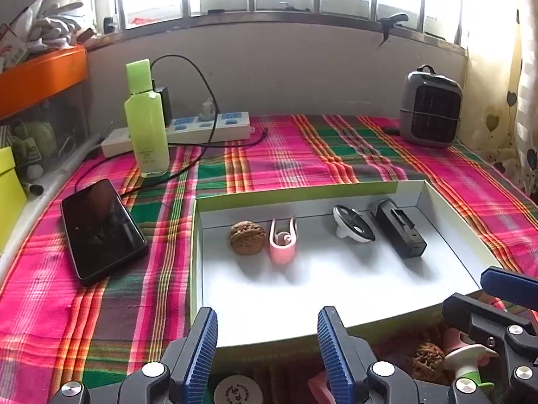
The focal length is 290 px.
Would the pink clip at (283,241) need a longer hook than the power strip at (221,130) to pull it in to the camera?
no

If the camera faces along -z, as in OpenGL, which would have the smaller z coordinate, the pink clip at (283,241) or the power strip at (221,130)?
the power strip

Sweeping your eyes right to left across the picture, which one do you see second, the green bottle at (147,131) or the pink clip at (283,241)?
the green bottle

If you cut out the walnut at (247,237) and the green bottle at (147,131) and pasted them in a row reversing their left-to-right order, which would be leftmost, the walnut at (247,237) or the green bottle at (147,131)?
the walnut

If an outpainting tool extended the scene outward past the pink clip at (283,241), away from the black phone at (103,230), which border would grow, left or right?
right

If pixels are streamed from the bottom row upward, does the pink clip at (283,241) arrive after the power strip at (221,130)?
no

